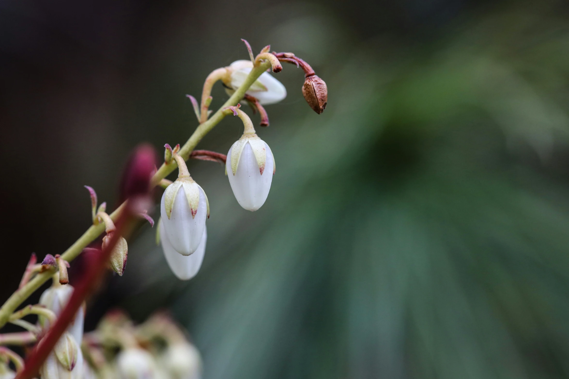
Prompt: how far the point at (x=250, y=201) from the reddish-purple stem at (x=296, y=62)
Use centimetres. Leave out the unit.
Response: 1.8

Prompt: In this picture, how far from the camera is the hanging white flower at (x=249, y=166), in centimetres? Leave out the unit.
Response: 7.3

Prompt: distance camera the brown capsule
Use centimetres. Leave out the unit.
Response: 6.8

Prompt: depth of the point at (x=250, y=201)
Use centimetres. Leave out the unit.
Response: 7.3

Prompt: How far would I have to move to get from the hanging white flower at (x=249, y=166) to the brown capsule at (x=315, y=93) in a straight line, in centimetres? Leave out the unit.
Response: 1.2

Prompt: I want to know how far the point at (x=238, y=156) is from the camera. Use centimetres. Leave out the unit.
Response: 7.3

